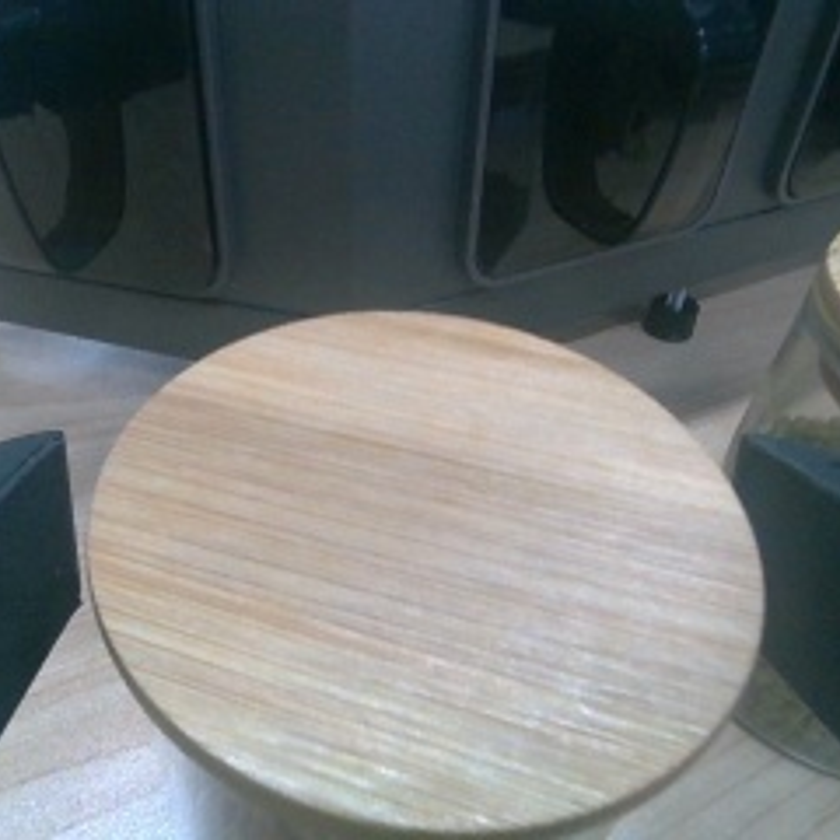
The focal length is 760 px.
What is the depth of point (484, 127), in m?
0.163
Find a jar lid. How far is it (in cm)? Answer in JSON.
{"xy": [428, 565], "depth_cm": 7.2}
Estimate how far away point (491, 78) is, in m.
0.157
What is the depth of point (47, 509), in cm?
8.9
